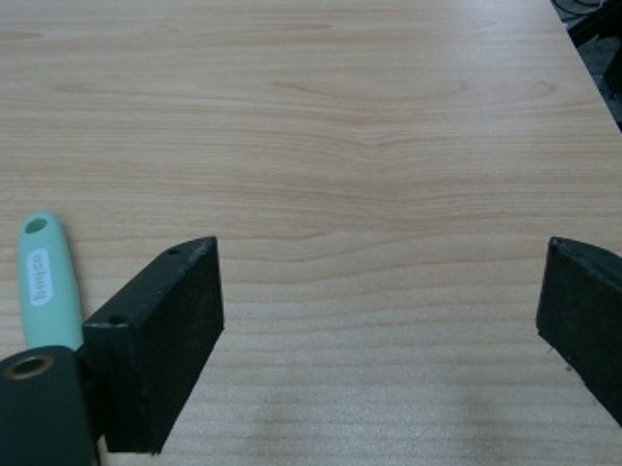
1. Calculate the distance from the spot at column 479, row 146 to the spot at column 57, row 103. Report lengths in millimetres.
Best guess: 209mm.
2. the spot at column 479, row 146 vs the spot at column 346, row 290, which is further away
The spot at column 479, row 146 is farther.
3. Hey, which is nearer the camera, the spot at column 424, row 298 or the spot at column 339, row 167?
Pretty sure it's the spot at column 424, row 298.
